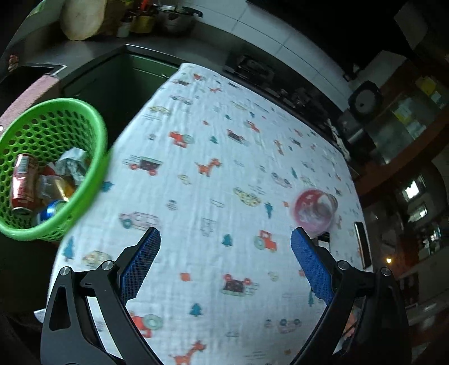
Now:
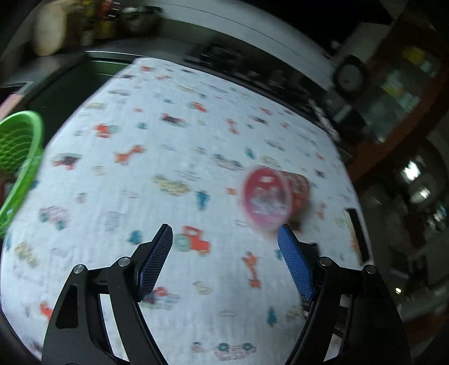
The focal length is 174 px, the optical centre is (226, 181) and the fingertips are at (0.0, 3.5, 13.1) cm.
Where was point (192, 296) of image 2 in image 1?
[267, 283]
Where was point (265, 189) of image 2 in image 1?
[307, 203]
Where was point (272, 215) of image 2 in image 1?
[310, 223]
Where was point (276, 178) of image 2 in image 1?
[315, 196]
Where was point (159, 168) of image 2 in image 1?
[236, 182]
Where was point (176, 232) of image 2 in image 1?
[256, 235]
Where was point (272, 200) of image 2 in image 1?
[310, 212]
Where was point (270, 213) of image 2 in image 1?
[309, 222]
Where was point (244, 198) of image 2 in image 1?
[294, 210]
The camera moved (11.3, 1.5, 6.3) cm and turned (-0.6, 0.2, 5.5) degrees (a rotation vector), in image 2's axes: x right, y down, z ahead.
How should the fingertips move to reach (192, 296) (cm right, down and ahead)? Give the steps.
Match in image 1: (267, 283)
Lens distortion: too large to triangulate
Estimated depth ≈ 16.1 cm
Right of the camera ≈ -3.7 cm
Down from the camera ≈ 12.8 cm
From the fingertips = (right, down, depth) − fingertips = (-3.7, 12.8, 16.1) − (0.0, 3.5, 13.1) = (-3.7, 9.3, 3.0) cm
Between the fingers? no
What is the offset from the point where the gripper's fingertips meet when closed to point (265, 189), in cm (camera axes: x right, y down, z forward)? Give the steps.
Match in image 1: (307, 203)
Lens distortion: too large to triangulate
Estimated depth ≈ 22.4 cm
Right of the camera ≈ 5.2 cm
Down from the camera ≈ 1.0 cm
From the fingertips = (right, down, depth) − fingertips = (5.2, 1.0, 22.4) − (0.0, 3.5, 13.1) = (5.2, -2.5, 9.3) cm
Between the fingers? no
